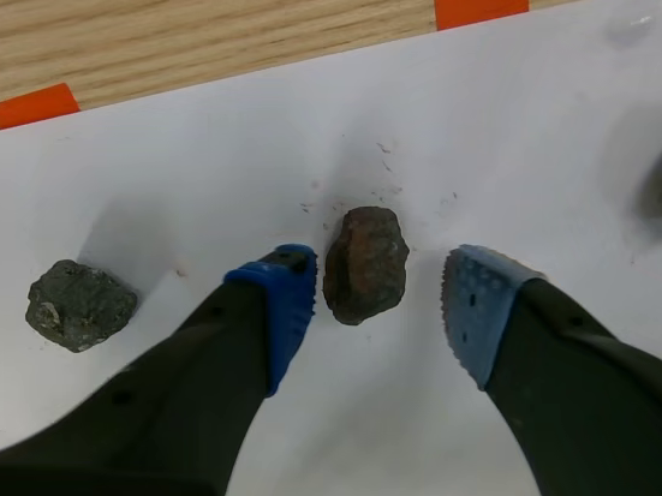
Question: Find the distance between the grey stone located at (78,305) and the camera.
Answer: In this image, the depth of the grey stone located at (78,305) is roughly 10.7 cm.

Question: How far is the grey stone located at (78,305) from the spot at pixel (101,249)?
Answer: Measured in 3D, the distance from the grey stone located at (78,305) to the spot at pixel (101,249) is 1.9 cm.

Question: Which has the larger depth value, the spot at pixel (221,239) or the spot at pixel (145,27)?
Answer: Of the pair the spot at pixel (221,239) and the spot at pixel (145,27), the one farther out is the spot at pixel (221,239).

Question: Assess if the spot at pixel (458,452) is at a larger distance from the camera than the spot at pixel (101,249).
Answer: Yep

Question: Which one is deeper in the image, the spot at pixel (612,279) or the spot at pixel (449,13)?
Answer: Out of the spot at pixel (449,13) and the spot at pixel (612,279), the one further from the camera is the spot at pixel (612,279).

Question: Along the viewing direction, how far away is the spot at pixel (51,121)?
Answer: The spot at pixel (51,121) is at a depth of 10.7 cm.

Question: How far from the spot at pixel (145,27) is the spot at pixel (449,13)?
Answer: The distance separating the spot at pixel (449,13) and the spot at pixel (145,27) is roughly 6.5 cm.

